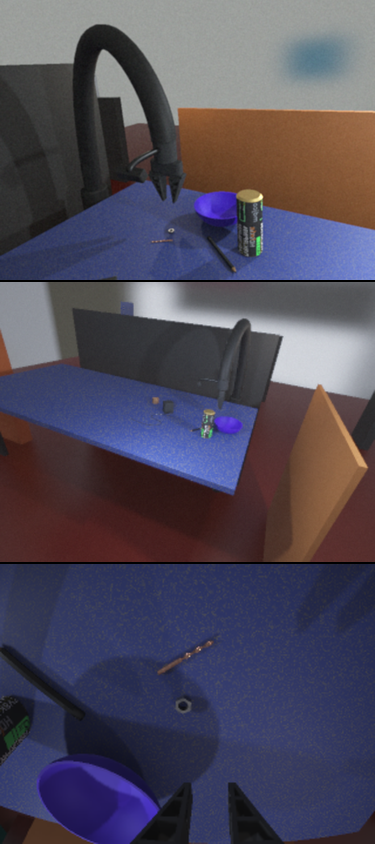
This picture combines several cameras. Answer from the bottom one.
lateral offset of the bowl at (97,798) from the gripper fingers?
14.3 cm to the left, roughly.
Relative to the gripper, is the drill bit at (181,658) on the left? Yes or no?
yes
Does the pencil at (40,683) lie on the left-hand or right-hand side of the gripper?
From what I can see, left.
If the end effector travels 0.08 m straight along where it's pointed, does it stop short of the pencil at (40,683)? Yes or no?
no
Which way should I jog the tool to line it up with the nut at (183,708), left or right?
Left, that's it.
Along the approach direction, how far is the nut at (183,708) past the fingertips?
6.1 cm more.
